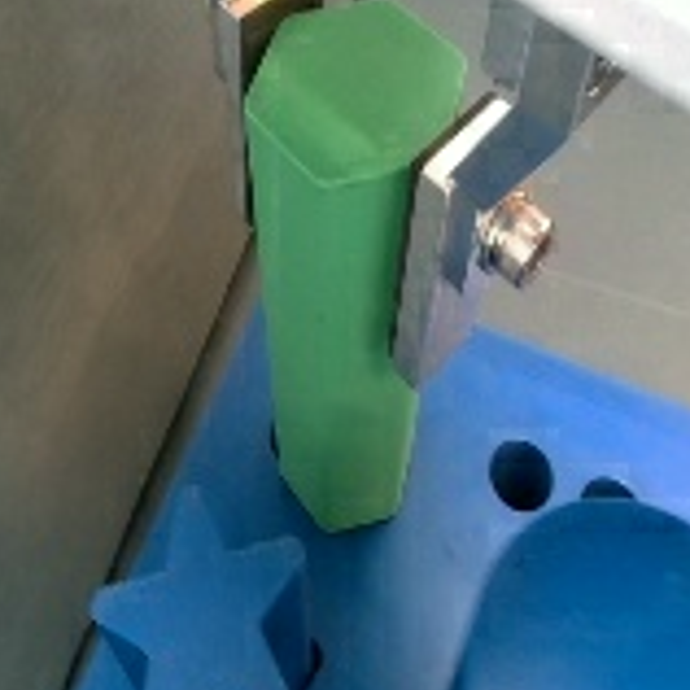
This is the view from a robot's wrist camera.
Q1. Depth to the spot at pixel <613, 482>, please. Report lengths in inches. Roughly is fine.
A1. 8 in

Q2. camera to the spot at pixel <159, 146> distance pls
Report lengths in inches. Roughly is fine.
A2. 11 in

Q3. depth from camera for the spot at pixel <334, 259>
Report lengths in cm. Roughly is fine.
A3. 13 cm

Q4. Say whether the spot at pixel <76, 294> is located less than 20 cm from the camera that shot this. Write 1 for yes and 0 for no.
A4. 0

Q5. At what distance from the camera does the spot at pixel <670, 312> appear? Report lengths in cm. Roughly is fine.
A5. 30 cm

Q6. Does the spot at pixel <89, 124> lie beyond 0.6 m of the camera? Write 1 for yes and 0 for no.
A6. 0

